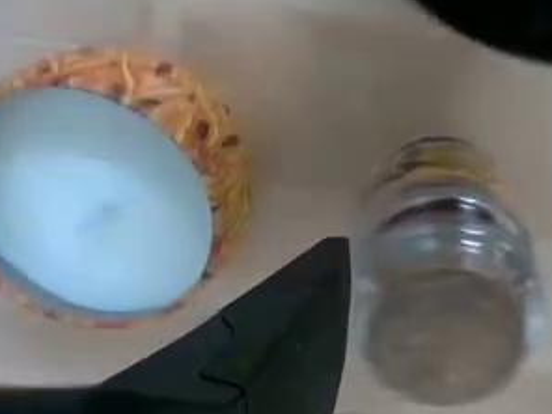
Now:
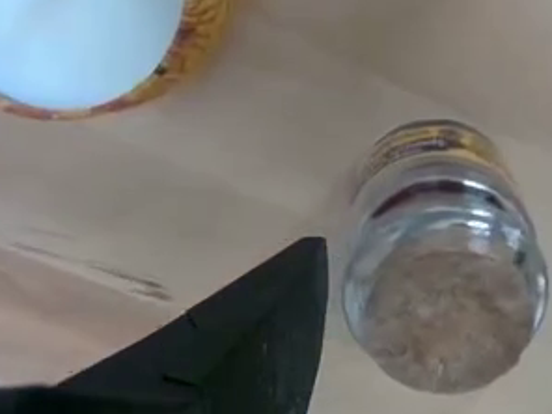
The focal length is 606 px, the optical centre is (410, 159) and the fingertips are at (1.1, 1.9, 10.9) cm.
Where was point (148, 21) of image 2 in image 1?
[186, 237]
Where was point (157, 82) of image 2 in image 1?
[204, 282]
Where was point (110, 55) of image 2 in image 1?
[162, 261]
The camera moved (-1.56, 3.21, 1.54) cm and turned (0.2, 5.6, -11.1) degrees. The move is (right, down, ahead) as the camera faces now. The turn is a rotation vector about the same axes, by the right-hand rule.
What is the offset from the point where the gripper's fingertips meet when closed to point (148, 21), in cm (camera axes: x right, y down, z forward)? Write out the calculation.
In image 1: (186, 237)
Lens distortion: small
Corrected for the turn = (186, 237) rotated by (-0.2, -5.6, 11.1) degrees = (104, 190)
Parallax in y = 190 - 21 = 169 px
Pixels from centre = 190 - 159 = 31 px
Depth = (focal length · move down - pixels from centre · move ahead) / parallax = (606 · 3.21 - 31 · 1.54) / 169 = (1945.26 - 47.74) / 169 = 1897.52 / 169 = 11.2 cm
Right of the camera = (x - centre x) · depth / focal length = (148 - 410) · 11.2 / 606 = -4.8 cm
Down from the camera = (y - centre y) · depth / focal length = (21 - 159) · 11.2 / 606 = -2.6 cm
From the fingertips = (right, down, depth) - fingertips = (-4.8, -2.6, 11.2) - (1.1, 1.9, 10.9) = (-5.9, -4.5, 0.3) cm
Is that point where the fingertips would close? no
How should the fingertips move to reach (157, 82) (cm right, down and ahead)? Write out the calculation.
In image 1: (204, 282)
Lens distortion: small
Corrected for the turn = (204, 282) rotated by (-0.2, -5.6, 11.1) degrees = (114, 240)
Parallax in y = 240 - 82 = 158 px
Pixels from centre = 240 - 159 = 81 px
Depth = (focal length · move down - pixels from centre · move ahead) / parallax = (606 · 3.21 - 81 · 1.54) / 158 = (1945.26 - 124.74) / 158 = 1820.52 / 158 = 11.5 cm
Right of the camera = (x - centre x) · depth / focal length = (157 - 410) · 11.5 / 606 = -4.8 cm
Down from the camera = (y - centre y) · depth / focal length = (82 - 159) · 11.5 / 606 = -1.5 cm
From the fingertips = (right, down, depth) - fingertips = (-4.8, -1.5, 11.5) - (1.1, 1.9, 10.9) = (-5.9, -3.4, 0.6) cm
Is that point where the fingertips would close? no
